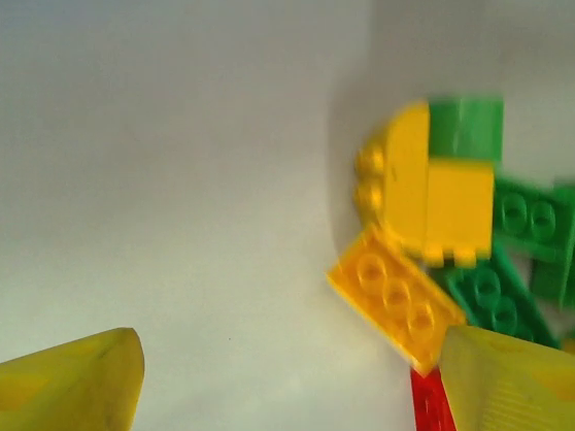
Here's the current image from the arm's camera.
To point right at the red brick @ [431, 411], I need to shift 6.8 cm to the right and 10.3 cm down.
For alignment with the yellow plate @ [393, 296], the direction of travel is right.
The yellow plate @ [393, 296] lies ahead of the gripper tips, along the gripper axis, by 7.6 cm.
